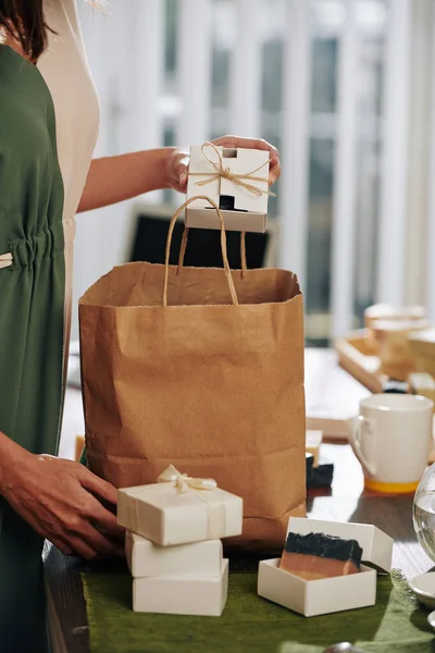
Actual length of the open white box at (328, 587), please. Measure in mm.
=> 135
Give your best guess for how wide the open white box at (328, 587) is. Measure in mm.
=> 92
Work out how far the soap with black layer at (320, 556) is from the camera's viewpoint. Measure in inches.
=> 53.0
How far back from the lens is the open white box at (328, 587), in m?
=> 1.328
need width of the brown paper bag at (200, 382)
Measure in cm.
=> 25.8
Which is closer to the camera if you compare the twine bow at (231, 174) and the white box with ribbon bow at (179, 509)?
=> white box with ribbon bow
